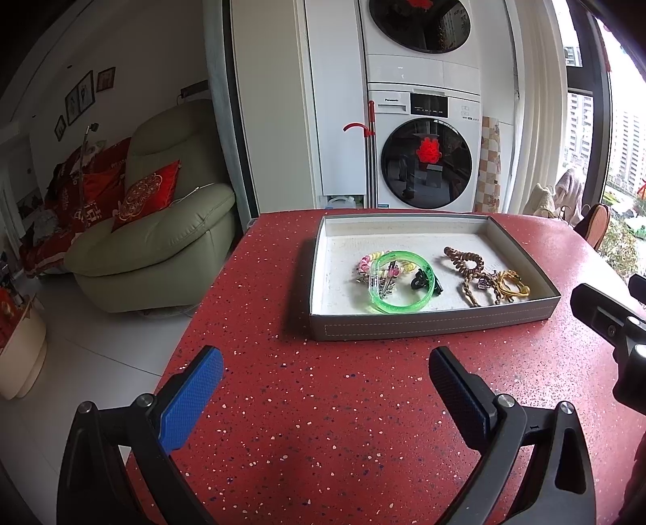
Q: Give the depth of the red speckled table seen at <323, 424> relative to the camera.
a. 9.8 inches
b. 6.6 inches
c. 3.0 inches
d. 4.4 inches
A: b.
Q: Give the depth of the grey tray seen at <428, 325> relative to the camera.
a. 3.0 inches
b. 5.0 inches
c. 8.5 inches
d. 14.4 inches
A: c.
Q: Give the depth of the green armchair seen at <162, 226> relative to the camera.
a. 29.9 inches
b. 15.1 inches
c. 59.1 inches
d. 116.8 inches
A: a.
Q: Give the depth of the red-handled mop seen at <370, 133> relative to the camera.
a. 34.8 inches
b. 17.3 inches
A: a.
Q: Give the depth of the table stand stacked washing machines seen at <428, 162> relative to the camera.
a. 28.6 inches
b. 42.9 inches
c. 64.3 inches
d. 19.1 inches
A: b.
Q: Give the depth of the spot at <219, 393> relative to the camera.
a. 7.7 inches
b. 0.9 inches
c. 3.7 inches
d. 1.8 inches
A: a.
